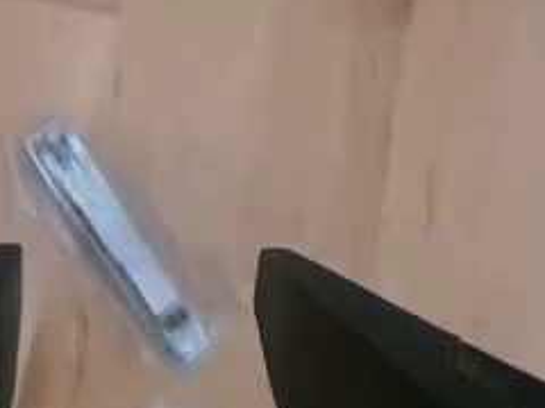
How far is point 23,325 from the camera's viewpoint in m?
0.197

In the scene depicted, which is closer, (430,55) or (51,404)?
(51,404)

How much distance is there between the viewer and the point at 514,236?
24.2cm

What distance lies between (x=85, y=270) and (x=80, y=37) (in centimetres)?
7.1

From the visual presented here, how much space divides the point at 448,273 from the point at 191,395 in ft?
0.273

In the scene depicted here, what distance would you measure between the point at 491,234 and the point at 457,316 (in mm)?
27

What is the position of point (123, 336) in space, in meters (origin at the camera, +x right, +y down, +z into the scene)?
(-0.041, 0.037, 0.204)

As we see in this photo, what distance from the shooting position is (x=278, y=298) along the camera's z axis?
3.95 inches

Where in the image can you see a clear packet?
(114,243)

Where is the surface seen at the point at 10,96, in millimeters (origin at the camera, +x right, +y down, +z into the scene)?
(-77, -32, 207)

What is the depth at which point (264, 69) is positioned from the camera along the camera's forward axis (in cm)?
23.1

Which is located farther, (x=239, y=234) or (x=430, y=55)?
(x=430, y=55)

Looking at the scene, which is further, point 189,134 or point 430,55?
point 430,55

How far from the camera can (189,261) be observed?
0.699 ft

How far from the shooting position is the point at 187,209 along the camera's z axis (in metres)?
0.216

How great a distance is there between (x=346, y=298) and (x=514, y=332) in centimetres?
15.8

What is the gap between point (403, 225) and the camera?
0.233 m

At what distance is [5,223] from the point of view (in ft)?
0.657
